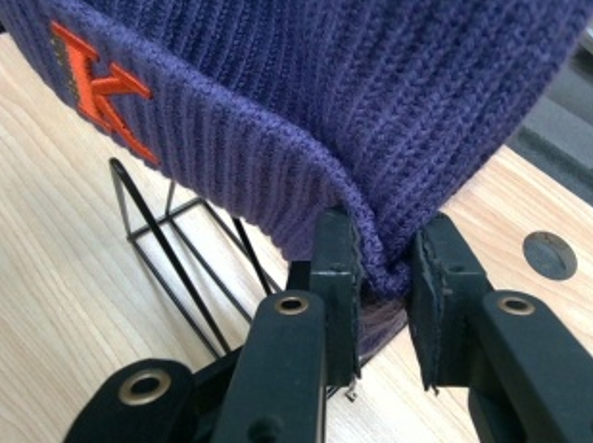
> What's the actual width across the small dark round disc?
49 millimeters
> what's the real distance the rack at (179, 250) to the small dark round disc at (549, 254)
317 millimeters
